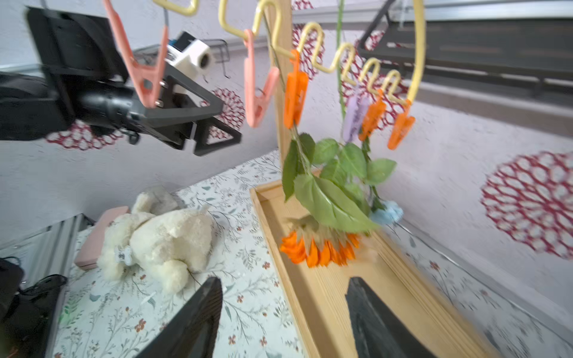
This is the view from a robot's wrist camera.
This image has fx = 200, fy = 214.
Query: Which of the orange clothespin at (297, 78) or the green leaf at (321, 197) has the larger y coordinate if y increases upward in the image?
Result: The orange clothespin
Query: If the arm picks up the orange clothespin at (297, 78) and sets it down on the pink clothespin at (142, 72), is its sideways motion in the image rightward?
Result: No
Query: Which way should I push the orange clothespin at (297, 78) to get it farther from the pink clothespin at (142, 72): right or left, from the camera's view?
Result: Right
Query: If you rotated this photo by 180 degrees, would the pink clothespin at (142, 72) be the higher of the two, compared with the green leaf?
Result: No
